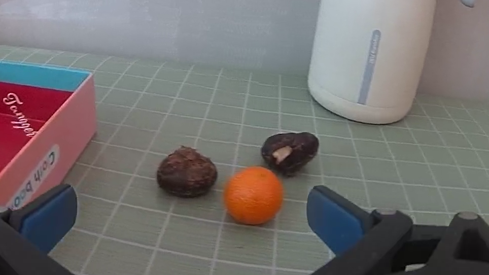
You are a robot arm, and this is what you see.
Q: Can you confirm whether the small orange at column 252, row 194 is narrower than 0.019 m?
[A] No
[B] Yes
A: A
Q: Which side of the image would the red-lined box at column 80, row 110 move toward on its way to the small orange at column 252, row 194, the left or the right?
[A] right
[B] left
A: A
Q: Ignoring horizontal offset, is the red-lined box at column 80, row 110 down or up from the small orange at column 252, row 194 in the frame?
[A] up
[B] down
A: A
